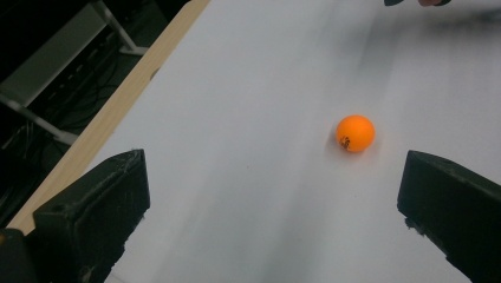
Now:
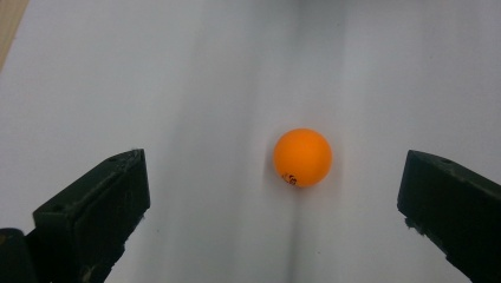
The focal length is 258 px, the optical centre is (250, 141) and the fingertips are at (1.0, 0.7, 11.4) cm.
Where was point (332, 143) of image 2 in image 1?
[376, 126]
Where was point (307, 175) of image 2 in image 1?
[357, 140]
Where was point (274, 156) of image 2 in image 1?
[337, 128]
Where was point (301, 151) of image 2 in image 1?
[356, 126]
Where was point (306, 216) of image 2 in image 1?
[348, 176]
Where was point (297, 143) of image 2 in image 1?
[354, 121]
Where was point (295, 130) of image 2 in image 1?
[353, 115]
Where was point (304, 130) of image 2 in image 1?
[359, 116]
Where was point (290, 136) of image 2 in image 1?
[349, 117]
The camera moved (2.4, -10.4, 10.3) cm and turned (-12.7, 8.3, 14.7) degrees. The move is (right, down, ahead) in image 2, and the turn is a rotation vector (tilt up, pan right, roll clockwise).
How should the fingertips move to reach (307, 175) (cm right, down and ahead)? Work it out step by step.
Same point in image 1: (357, 140)
Lens distortion: small
With the camera's turn undone = (357, 140) rotated by (12.7, -8.3, -14.7) degrees = (308, 61)
Disparity in y = 61 - 175 = -114 px
Pixels from centre = 61 - 141 = -80 px
Depth = (focal length · move down - pixels from centre · move ahead) / disparity = (258 · (-10.4) - (-80) · 10.3) / (-114) = (-2683.2 - (-824)) / (-114) = -1859.2 / (-114) = 16.3 cm
Right of the camera = (x - centre x) · depth / focal length = (307 - 250) · 16.3 / 258 = 3.6 cm
Down from the camera = (y - centre y) · depth / focal length = (175 - 141) · 16.3 / 258 = 2.1 cm
Offset = (right, down, depth) - fingertips = (3.6, 2.1, 16.3) - (1.0, 0.7, 11.4) = (2.6, 1.4, 4.9) cm
Is that point where the fingertips would close? no
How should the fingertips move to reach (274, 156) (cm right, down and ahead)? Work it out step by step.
Same point in image 1: (337, 128)
Lens distortion: small
With the camera's turn undone = (337, 128) rotated by (12.7, -8.3, -14.7) degrees = (287, 54)
Disparity in y = 54 - 156 = -102 px
Pixels from centre = 54 - 141 = -87 px
Depth = (focal length · move down - pixels from centre · move ahead) / disparity = (258 · (-10.4) - (-87) · 10.3) / (-102) = (-2683.2 - (-896.1)) / (-102) = -1787.1 / (-102) = 17.5 cm
Right of the camera = (x - centre x) · depth / focal length = (274 - 250) · 17.5 / 258 = 1.6 cm
Down from the camera = (y - centre y) · depth / focal length = (156 - 141) · 17.5 / 258 = 1.0 cm
Offset = (right, down, depth) - fingertips = (1.6, 1.0, 17.5) - (1.0, 0.7, 11.4) = (0.6, 0.3, 6.1) cm
Is that point where the fingertips would close? no
